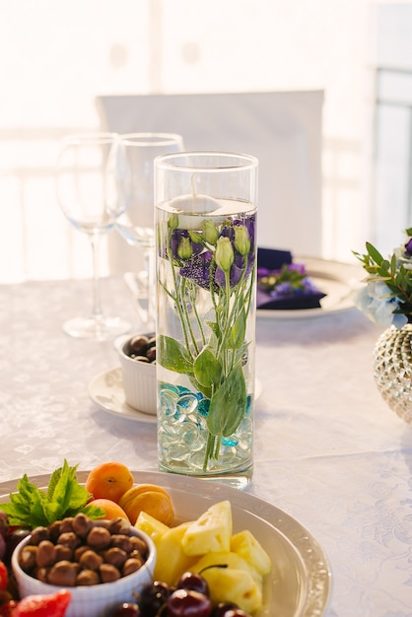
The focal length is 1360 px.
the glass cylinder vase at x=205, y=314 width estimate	8 centimeters
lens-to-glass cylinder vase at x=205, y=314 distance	113 centimeters
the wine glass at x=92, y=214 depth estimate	153 centimeters
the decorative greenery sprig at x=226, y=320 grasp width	8 centimeters
